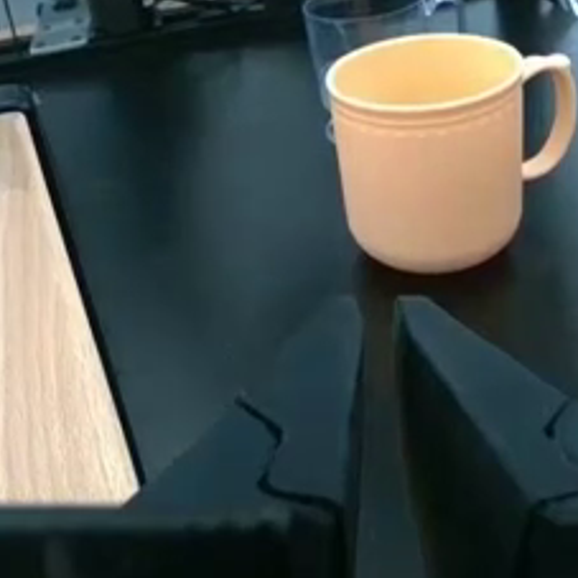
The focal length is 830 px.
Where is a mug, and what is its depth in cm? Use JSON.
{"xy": [439, 148], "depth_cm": 34.0}
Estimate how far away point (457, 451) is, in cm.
7.7
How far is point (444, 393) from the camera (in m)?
0.08
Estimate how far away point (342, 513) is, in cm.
6.0
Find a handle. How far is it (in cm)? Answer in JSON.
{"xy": [553, 64], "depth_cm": 36.9}
